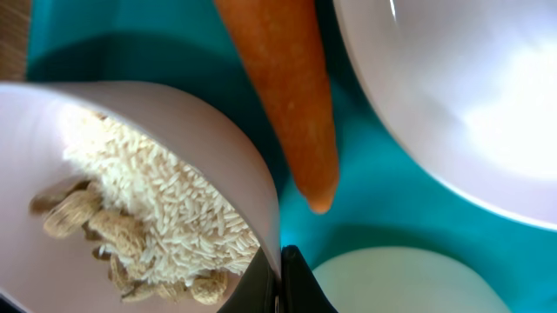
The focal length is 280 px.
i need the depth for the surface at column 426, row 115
3.4 inches.
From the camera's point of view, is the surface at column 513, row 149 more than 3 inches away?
Yes.
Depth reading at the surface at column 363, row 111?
3.9 inches.
